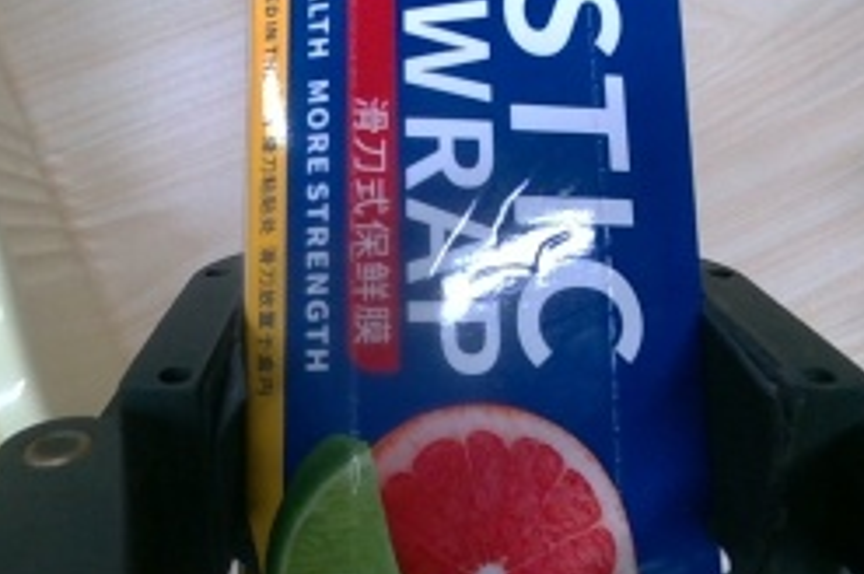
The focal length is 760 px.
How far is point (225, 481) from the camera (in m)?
0.08
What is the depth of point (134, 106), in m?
0.30
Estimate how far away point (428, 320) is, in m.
0.09
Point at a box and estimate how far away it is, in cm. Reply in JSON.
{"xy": [480, 470], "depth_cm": 8.2}
